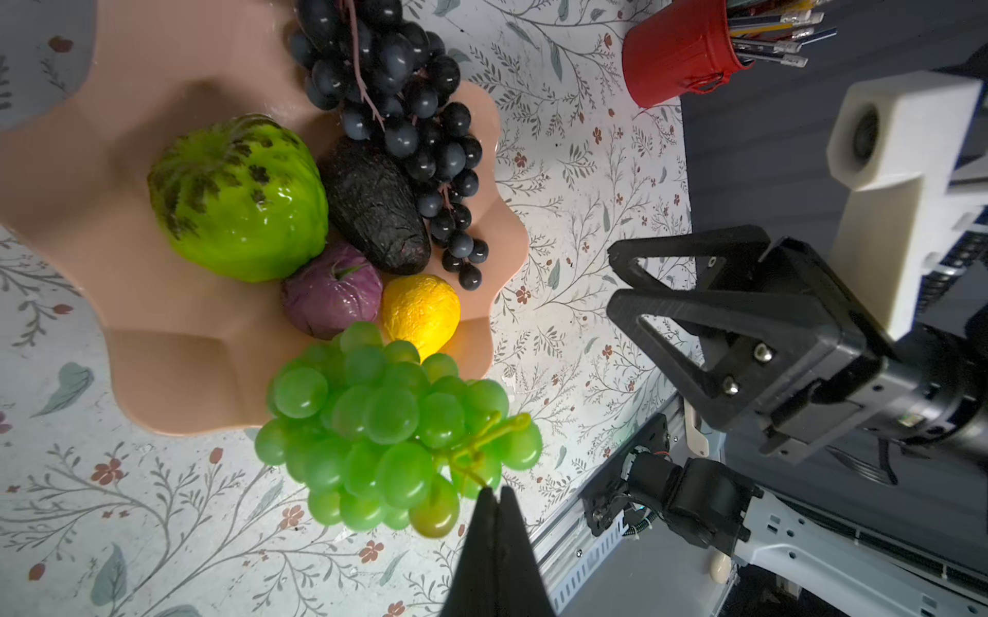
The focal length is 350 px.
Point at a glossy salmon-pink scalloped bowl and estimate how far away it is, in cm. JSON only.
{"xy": [193, 65], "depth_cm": 17.2}
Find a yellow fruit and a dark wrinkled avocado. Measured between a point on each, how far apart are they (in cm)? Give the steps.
Yellow fruit: pixel (420, 301), depth ~ 22.0 cm
Dark wrinkled avocado: pixel (375, 217), depth ~ 21.2 cm
Offset in the image plane ~ 5.4 cm
Depth offset = 22.0 - 21.2 = 0.8 cm
Distance = sqrt(offset in the image plane**2 + depth offset**2) = sqrt(5.4**2 + 0.8**2) = 5.5 cm
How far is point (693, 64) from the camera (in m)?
0.379
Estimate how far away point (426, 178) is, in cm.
21.2
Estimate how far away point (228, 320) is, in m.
0.201
